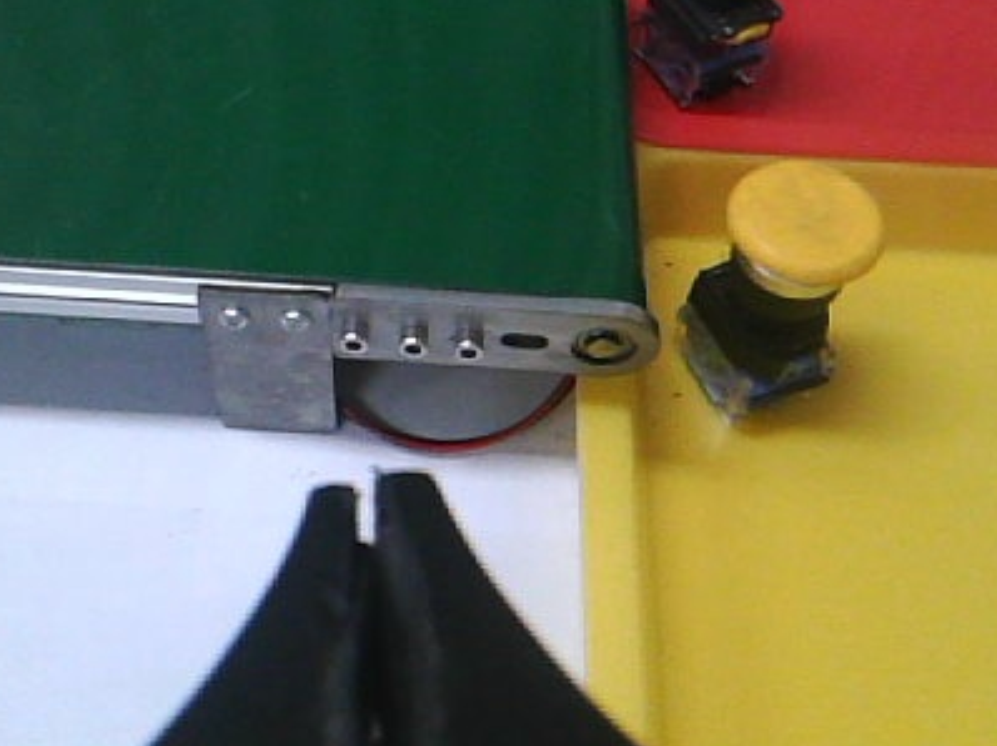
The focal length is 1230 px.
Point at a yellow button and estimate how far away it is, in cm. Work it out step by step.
Position in the image: (800, 216)
Endpoints: (727, 226), (880, 226)
Apparent span = 880 − 727 = 153 px
Actual span ≈ 3.6 cm
Depth = focal length × actual span ÷ apparent span = 1230 × 3.6 ÷ 153 = 28.9 cm
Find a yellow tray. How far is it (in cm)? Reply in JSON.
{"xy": [883, 594], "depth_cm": 32.7}
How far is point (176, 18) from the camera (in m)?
0.358
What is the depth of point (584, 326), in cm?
30.1
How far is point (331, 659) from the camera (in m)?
0.083
